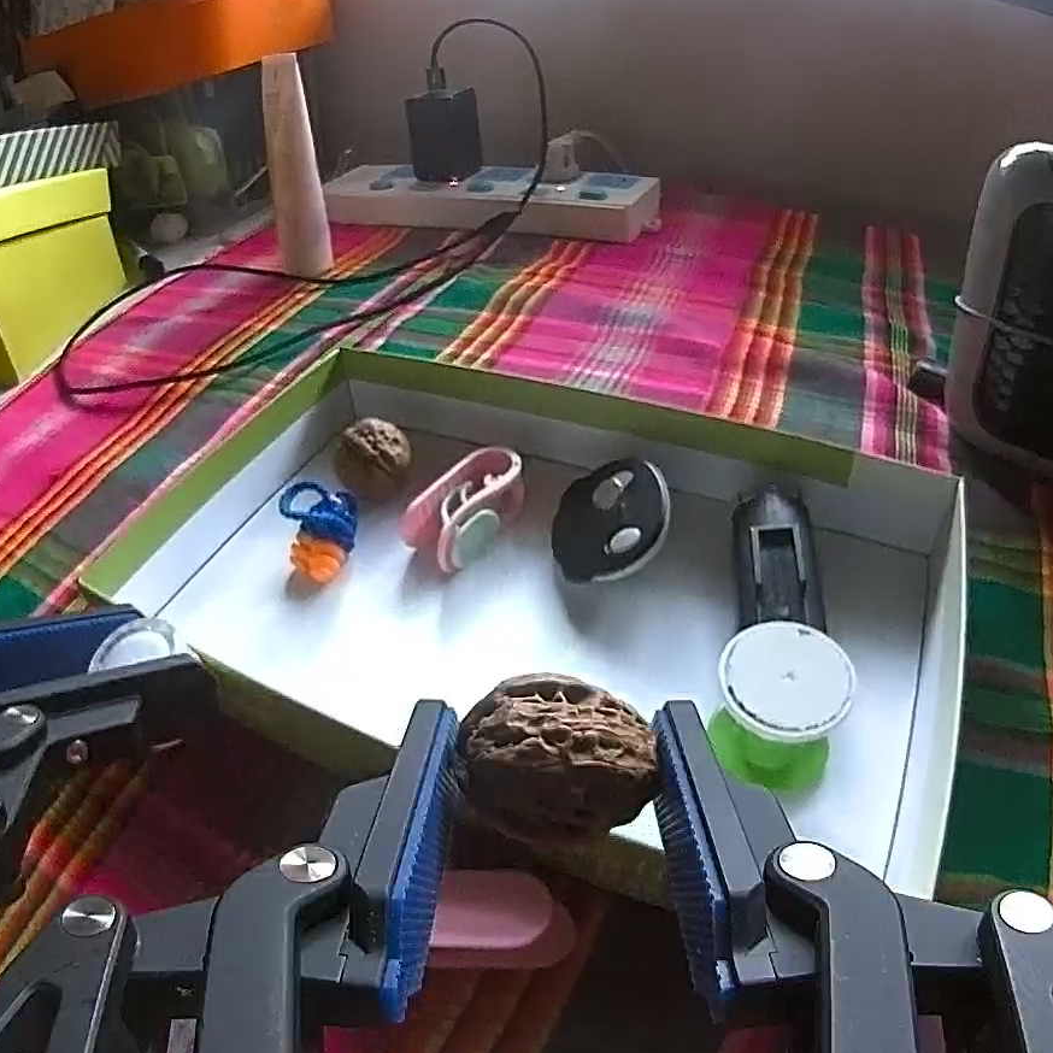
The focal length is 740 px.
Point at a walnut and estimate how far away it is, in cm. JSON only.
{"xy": [554, 758], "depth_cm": 10.2}
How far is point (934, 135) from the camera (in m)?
0.46
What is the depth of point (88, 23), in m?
0.41
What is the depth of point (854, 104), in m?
0.47
